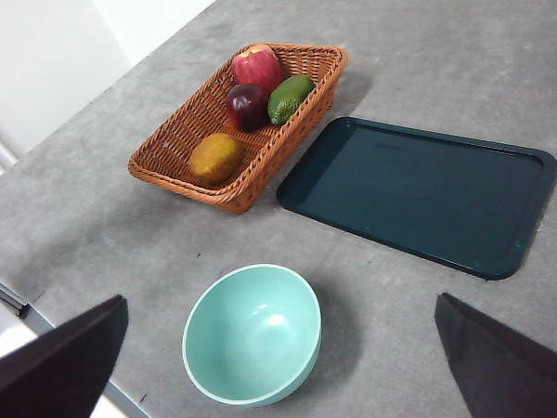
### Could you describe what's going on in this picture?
A brown woven basket holding a few fruit-like items sits on a grey surface, next to a dark rectangular tray. An empty mint-green bowl is in front of them, and the dark tips of what is probably a gripper poke in from the lower corners.

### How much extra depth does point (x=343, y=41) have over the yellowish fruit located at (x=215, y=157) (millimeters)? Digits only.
186

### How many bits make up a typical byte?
Eight bits

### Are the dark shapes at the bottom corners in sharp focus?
No, they look blurry compared with the rest of the photo.

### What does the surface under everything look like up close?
It is a mottled grey, a bit like concrete or stone.

